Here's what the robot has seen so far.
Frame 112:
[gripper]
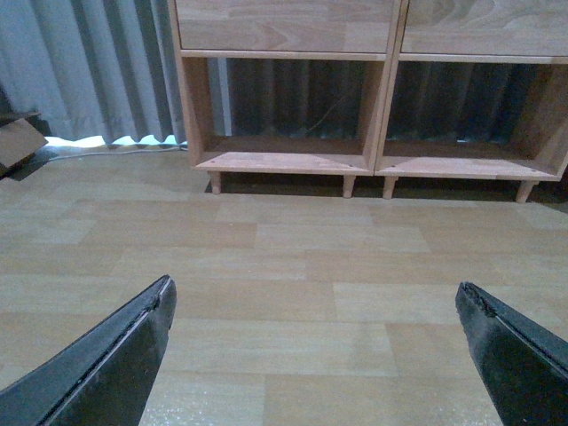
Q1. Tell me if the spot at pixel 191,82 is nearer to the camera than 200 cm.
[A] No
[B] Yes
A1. B

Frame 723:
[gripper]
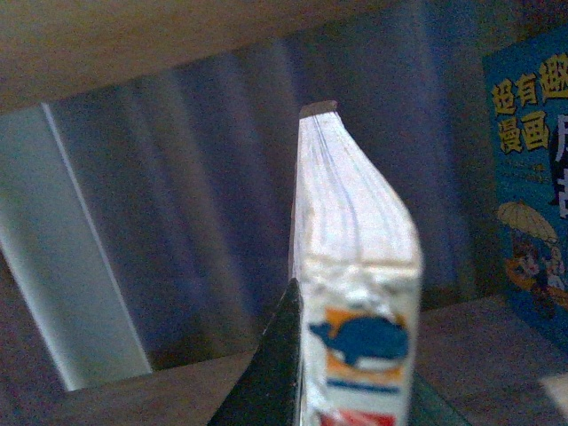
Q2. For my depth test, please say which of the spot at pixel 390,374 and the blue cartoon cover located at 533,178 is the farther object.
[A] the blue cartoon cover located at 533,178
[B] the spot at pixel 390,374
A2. A

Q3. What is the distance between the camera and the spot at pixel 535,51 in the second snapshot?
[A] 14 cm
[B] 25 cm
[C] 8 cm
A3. B

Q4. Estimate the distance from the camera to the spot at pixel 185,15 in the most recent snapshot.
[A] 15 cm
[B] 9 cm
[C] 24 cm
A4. C

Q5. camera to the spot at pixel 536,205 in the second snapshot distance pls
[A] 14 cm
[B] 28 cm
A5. B

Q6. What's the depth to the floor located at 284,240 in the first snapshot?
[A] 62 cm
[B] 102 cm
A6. B

